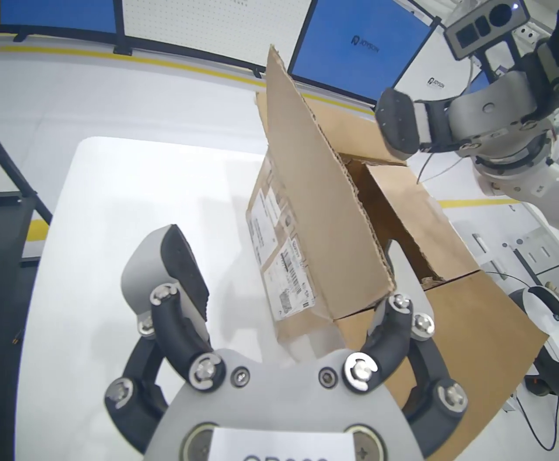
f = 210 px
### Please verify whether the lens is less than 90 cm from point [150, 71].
no

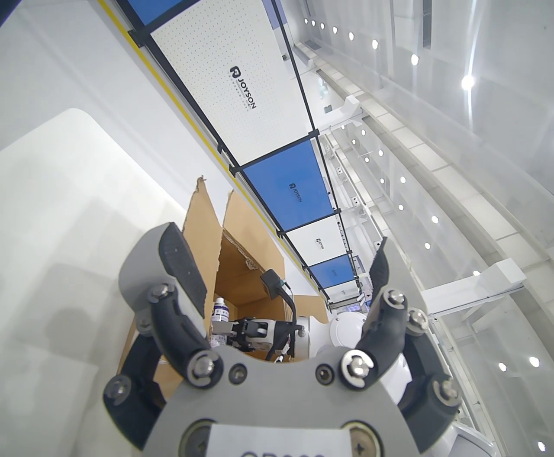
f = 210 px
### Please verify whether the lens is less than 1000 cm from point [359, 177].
yes

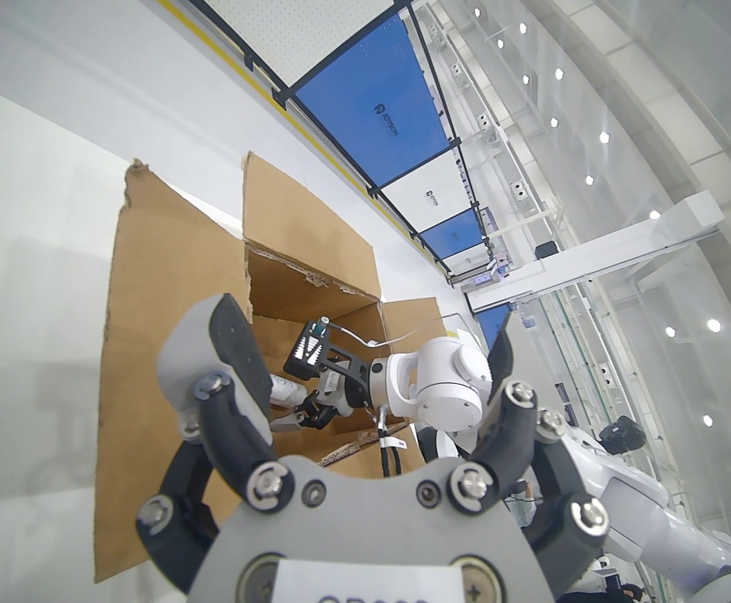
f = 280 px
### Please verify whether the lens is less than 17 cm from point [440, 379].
no

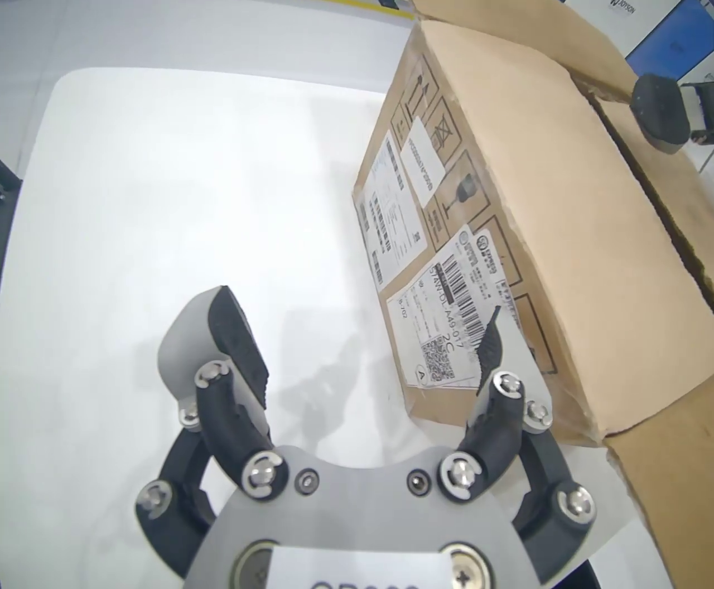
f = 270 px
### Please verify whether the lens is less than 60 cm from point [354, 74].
no

